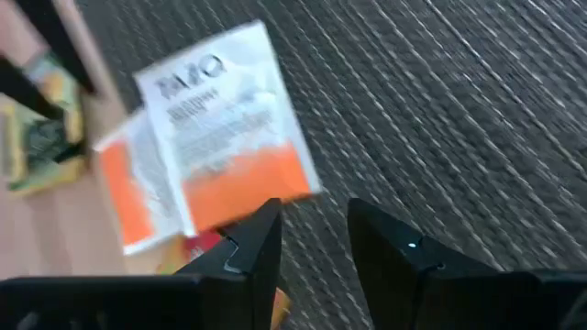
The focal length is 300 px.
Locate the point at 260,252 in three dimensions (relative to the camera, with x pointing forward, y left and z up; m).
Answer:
(0.067, 0.007, -0.020)

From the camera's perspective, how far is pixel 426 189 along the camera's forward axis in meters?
0.107

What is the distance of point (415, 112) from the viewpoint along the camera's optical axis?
0.110 metres

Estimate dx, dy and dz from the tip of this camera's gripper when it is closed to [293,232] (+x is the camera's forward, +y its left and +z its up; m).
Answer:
(0.016, 0.010, -0.010)

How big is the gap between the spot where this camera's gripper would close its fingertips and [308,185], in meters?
0.016

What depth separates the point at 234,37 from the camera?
0.137 m

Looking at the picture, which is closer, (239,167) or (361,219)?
(361,219)

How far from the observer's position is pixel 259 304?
67 mm

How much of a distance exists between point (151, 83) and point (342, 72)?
0.096 metres

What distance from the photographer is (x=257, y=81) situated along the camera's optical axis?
13.1 centimetres

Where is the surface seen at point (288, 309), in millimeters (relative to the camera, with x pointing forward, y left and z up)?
(125, 2, -61)

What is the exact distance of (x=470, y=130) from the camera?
0.338ft

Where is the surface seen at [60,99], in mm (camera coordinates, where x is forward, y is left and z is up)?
(174, 136, 38)

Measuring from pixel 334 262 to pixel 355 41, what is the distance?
8.8 cm

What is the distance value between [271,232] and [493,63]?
93mm

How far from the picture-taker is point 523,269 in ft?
0.315

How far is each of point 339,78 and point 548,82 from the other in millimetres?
68

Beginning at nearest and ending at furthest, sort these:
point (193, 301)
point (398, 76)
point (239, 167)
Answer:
point (193, 301) → point (398, 76) → point (239, 167)

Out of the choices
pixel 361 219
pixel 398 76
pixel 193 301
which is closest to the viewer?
pixel 193 301

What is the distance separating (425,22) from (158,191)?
0.139m

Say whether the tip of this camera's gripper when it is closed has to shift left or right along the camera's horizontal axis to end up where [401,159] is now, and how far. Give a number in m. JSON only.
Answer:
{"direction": "right", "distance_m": 0.030}

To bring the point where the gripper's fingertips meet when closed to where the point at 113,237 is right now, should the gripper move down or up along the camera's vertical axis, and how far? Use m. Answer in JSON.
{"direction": "down", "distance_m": 0.022}

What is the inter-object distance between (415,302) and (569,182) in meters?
0.071

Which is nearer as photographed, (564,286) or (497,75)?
(564,286)

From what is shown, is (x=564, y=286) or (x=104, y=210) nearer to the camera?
(x=564, y=286)

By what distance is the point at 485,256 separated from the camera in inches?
3.93

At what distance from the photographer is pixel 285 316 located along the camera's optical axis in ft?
0.412
